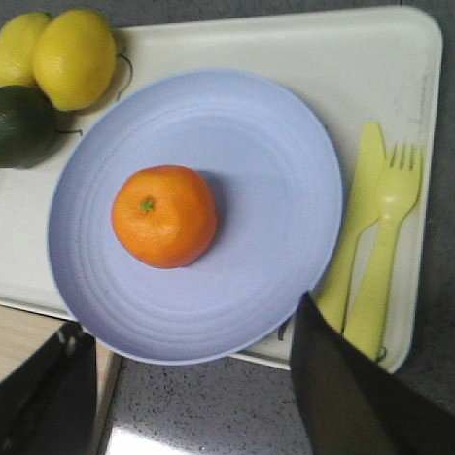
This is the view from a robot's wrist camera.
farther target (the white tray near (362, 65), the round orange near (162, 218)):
The white tray.
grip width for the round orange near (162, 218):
0.072 meters.
